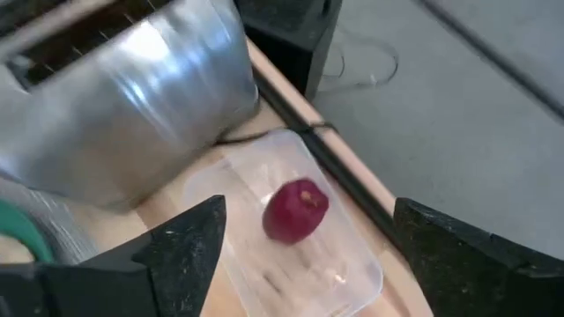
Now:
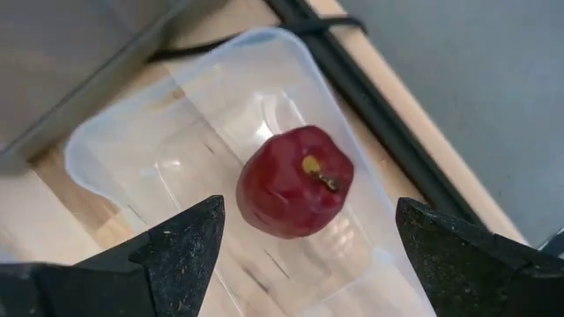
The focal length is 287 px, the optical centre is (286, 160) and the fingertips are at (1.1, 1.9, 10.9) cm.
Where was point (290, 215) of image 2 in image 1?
[293, 223]
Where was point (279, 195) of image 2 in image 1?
[288, 211]
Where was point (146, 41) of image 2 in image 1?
[214, 136]
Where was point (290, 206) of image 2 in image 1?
[293, 217]
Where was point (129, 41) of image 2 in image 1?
[205, 135]
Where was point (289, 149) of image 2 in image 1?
[294, 187]
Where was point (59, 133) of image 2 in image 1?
[153, 189]
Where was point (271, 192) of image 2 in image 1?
[284, 211]
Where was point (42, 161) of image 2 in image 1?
[141, 205]
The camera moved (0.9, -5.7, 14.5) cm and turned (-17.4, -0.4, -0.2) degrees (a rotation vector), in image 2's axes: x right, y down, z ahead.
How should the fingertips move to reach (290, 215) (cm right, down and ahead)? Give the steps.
Match in image 1: (293, 223)
Lens distortion: small
Without the rotation = (293, 223) rotated by (17.4, 0.4, 0.2) degrees = (295, 135)
Parallax in y = 135 - 215 = -80 px
Pixels from centre = 135 - 160 = -25 px
Depth = (focal length * move down - pixels from centre * move ahead) / parallax = (287 * (-5.7) - (-25) * 14.5) / (-80) = (-1635.9 - (-362.5)) / (-80) = -1273.4 / (-80) = 15.9 cm
Right of the camera = (x - centre x) * depth / focal length = (290 - 286) * 15.9 / 287 = 0.2 cm
Down from the camera = (y - centre y) * depth / focal length = (215 - 160) * 15.9 / 287 = 3.0 cm
From the fingertips = (right, down, depth) - fingertips = (0.2, 3.0, 15.9) - (1.1, 1.9, 10.9) = (-0.9, 1.1, 5.0) cm
Between the fingers? no
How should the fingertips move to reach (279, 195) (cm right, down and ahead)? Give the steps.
Match in image 1: (288, 211)
Lens distortion: small
Without the rotation = (288, 211) rotated by (17.4, 0.4, 0.2) degrees = (290, 123)
Parallax in y = 123 - 195 = -72 px
Pixels from centre = 123 - 160 = -37 px
Depth = (focal length * move down - pixels from centre * move ahead) / parallax = (287 * (-5.7) - (-37) * 14.5) / (-72) = (-1635.9 - (-536.5)) / (-72) = -1099.4 / (-72) = 15.3 cm
Right of the camera = (x - centre x) * depth / focal length = (279 - 286) * 15.3 / 287 = -0.4 cm
Down from the camera = (y - centre y) * depth / focal length = (195 - 160) * 15.3 / 287 = 1.9 cm
From the fingertips = (right, down, depth) - fingertips = (-0.4, 1.9, 15.3) - (1.1, 1.9, 10.9) = (-1.5, 0.0, 4.4) cm
Between the fingers? no
